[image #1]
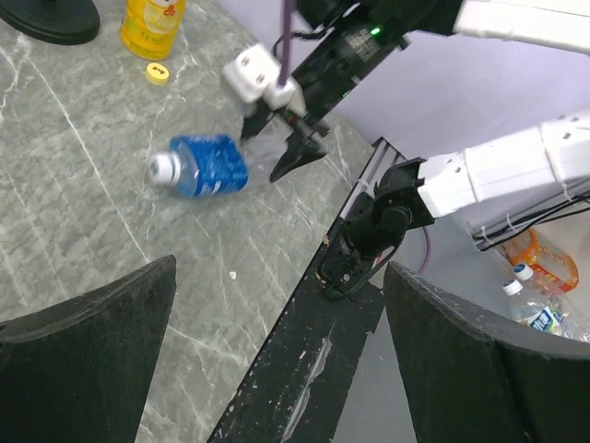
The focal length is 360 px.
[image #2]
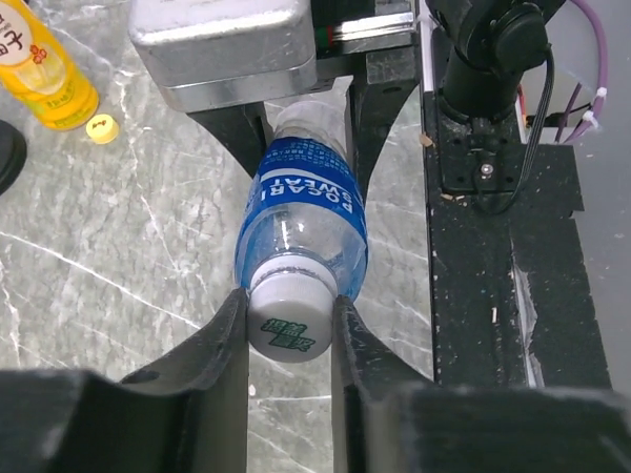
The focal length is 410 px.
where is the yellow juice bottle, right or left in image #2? left
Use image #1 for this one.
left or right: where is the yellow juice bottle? left
